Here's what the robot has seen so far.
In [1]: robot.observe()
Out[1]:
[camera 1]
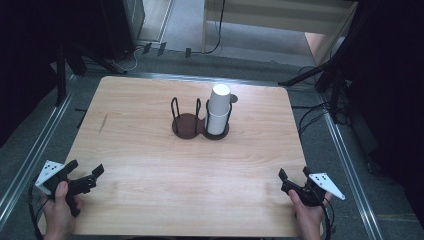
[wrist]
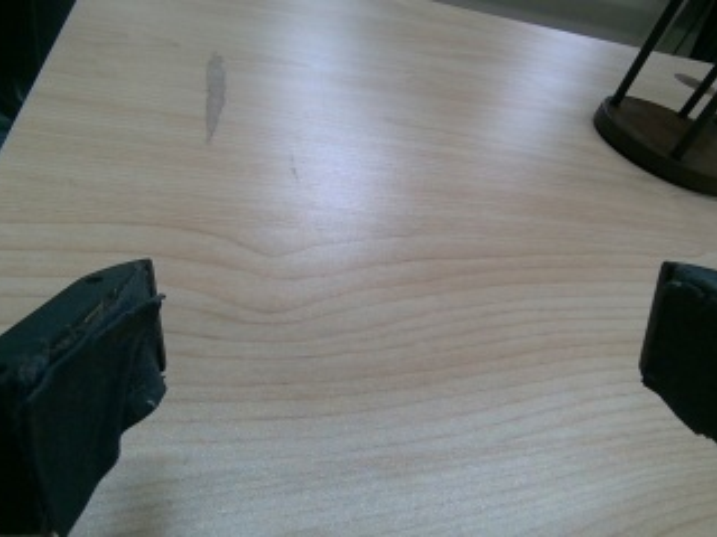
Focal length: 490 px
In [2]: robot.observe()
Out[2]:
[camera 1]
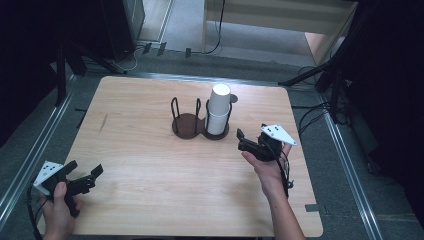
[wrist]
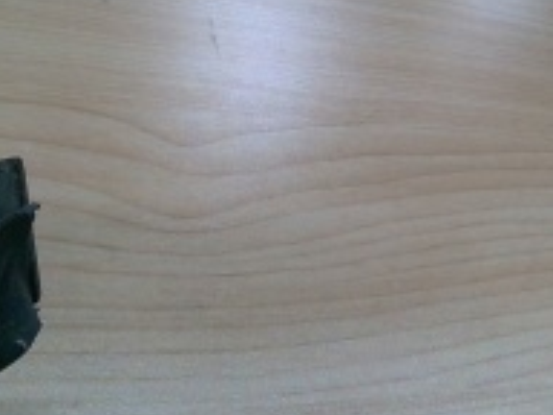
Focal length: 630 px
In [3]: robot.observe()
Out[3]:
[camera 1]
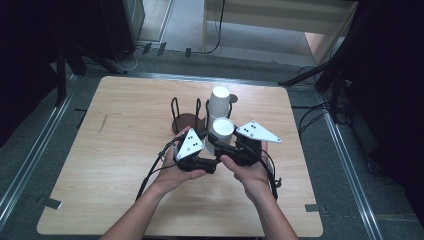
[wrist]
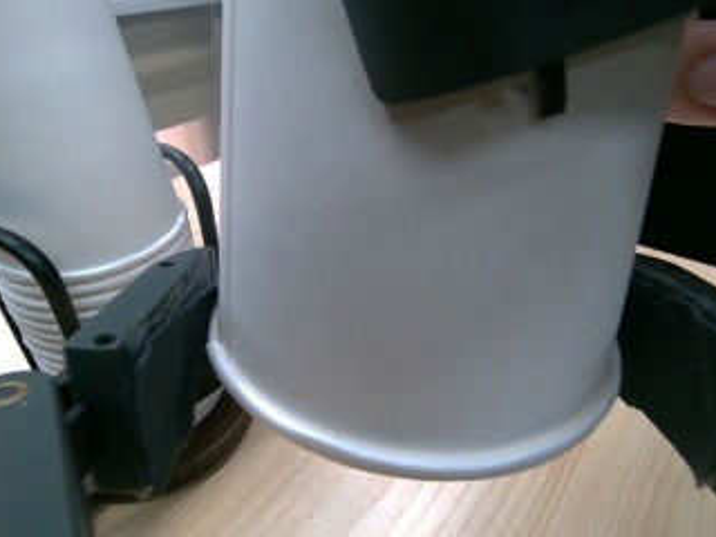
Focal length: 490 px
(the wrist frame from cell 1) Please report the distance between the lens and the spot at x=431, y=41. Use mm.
about 377 mm

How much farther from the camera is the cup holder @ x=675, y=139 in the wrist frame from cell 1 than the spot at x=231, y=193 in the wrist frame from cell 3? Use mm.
248 mm

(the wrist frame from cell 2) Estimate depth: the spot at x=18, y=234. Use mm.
about 80 mm

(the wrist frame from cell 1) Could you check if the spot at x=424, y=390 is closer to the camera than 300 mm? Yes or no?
yes

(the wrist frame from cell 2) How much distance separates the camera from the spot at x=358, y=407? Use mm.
about 131 mm

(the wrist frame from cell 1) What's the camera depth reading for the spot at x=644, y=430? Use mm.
about 154 mm

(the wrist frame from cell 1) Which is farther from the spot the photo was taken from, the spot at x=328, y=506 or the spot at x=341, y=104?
the spot at x=341, y=104

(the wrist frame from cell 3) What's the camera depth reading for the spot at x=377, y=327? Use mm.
about 66 mm

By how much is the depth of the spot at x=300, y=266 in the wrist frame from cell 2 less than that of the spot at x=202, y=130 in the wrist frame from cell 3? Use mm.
1795 mm

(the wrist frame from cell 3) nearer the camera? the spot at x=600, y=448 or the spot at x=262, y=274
the spot at x=262, y=274

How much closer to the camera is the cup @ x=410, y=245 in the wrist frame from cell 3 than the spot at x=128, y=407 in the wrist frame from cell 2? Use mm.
57 mm

